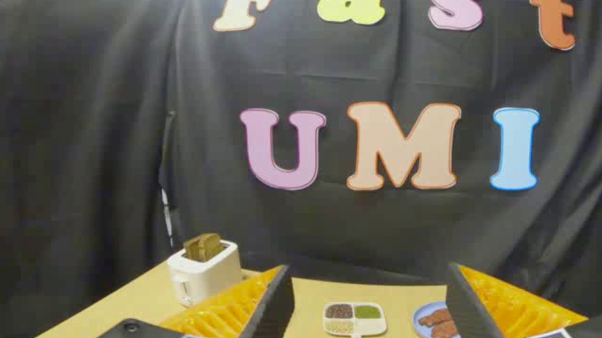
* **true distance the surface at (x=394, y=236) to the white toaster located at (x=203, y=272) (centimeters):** 60.7
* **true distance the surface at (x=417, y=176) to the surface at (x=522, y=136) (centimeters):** 37.5
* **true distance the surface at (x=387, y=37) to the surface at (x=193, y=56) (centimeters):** 72.2
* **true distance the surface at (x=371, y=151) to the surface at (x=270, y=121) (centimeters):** 36.1
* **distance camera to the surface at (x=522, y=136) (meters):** 0.781
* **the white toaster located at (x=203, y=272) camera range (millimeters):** 700
